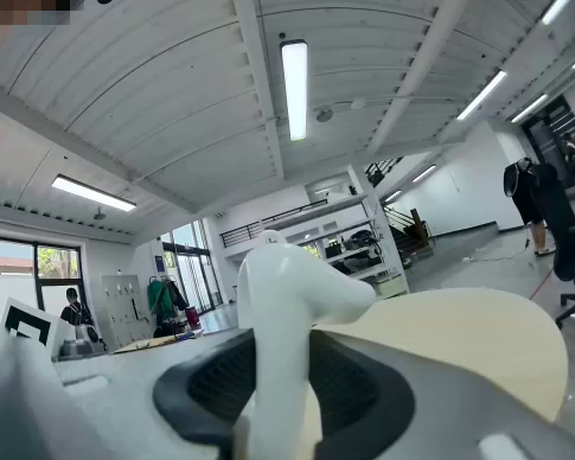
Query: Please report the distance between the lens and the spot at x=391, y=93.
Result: 6.6 feet.
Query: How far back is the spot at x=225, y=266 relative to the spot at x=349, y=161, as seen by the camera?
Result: 8.4 feet.
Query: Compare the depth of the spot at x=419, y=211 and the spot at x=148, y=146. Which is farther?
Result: The spot at x=419, y=211.
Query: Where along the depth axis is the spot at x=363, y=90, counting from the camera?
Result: 6.3 feet.
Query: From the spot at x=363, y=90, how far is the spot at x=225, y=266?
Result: 19.6 feet.
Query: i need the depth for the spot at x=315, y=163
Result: 11.4 feet.
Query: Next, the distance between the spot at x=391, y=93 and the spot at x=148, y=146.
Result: 10.6 feet.
